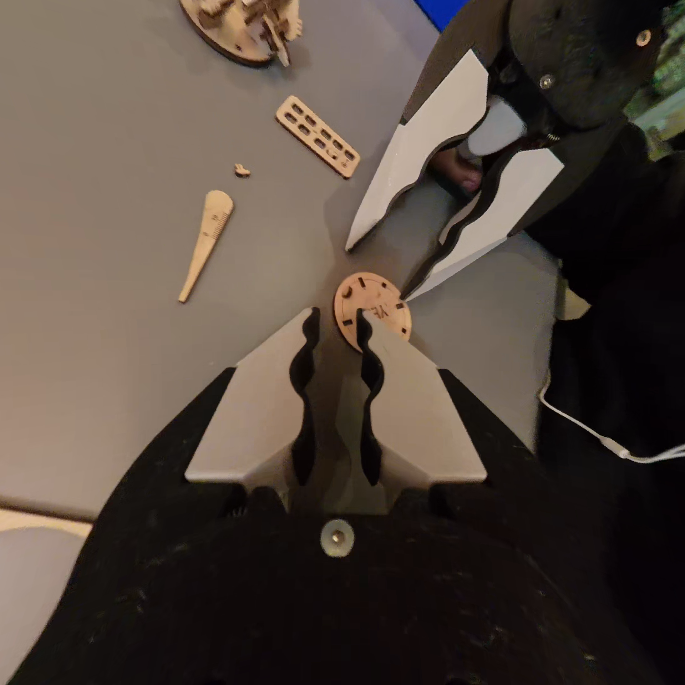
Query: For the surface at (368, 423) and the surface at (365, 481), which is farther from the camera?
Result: Farther: the surface at (365, 481)
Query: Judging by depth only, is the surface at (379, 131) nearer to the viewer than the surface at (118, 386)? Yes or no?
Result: No
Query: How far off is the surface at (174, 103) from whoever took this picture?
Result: Estimated at 14.1 cm.
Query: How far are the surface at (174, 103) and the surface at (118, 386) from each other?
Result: Roughly 13.8 cm in a straight line.
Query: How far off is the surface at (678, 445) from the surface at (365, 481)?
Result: About 19.5 cm, straight-line.
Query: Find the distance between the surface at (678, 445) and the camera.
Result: Depth: 17.5 cm.
